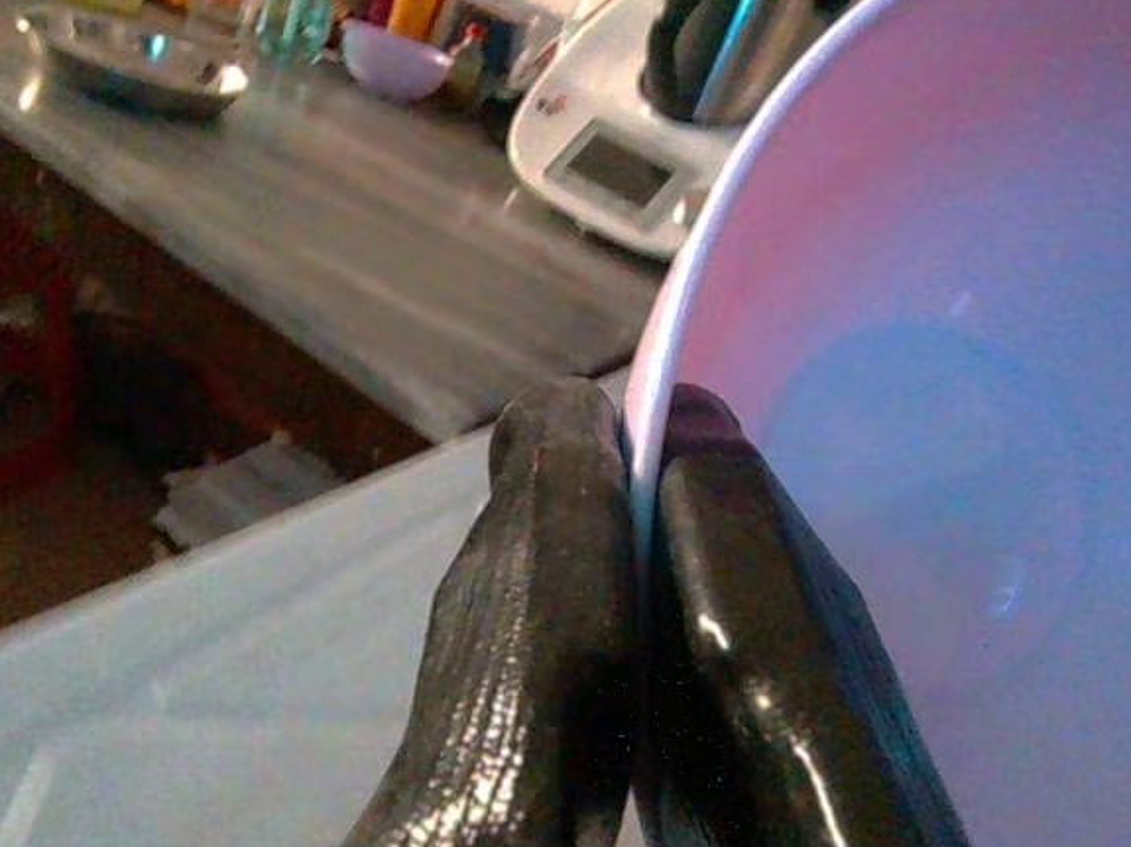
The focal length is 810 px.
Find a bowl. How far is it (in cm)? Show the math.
Position in the image: (398, 67)
Opposite edges: (342, 48), (440, 84)
Size in the image = sqrt((440 - 342)^2 + (84 - 48)^2) = 104 px
Actual size: about 12.0 cm
Depth = focal length * actual size / size in the image = 810 * 12.0 / 104 = 93.5 cm
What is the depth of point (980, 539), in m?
0.137
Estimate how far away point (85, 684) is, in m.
0.176
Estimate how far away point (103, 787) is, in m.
0.158
